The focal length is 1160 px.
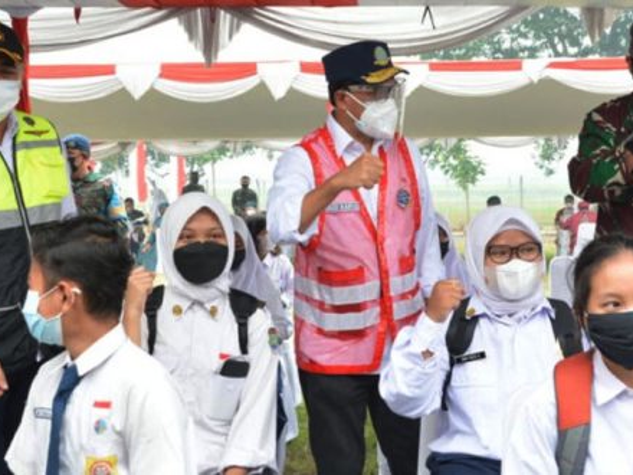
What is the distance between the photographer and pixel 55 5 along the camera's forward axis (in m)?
4.63

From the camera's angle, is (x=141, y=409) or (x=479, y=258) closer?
(x=141, y=409)

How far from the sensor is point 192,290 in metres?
4.06

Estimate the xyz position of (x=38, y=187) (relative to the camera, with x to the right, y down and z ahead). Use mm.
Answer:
(-943, -168, 3938)

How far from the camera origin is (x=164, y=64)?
1324cm

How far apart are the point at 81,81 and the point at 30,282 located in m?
10.3

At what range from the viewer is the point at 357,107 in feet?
13.2

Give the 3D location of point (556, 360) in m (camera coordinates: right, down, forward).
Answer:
(0.77, 0.39, 3.71)

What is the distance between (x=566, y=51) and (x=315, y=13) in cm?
4723

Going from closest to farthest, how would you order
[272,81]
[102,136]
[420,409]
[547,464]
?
[547,464]
[420,409]
[272,81]
[102,136]

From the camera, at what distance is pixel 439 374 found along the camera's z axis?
3.61m

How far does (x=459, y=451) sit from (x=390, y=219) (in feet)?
2.87

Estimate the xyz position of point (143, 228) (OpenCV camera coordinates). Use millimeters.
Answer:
(-3065, -165, 20547)

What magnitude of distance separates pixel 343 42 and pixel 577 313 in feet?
15.3

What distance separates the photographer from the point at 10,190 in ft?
12.6

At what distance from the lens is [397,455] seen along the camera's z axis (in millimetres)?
4211

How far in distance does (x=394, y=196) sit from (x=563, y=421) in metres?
1.62

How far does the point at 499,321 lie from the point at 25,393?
1.59 metres

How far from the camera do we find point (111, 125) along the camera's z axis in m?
15.9

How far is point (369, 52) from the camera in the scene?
400 cm

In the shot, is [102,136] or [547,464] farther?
[102,136]

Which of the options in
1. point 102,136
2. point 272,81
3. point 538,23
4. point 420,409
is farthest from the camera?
point 538,23
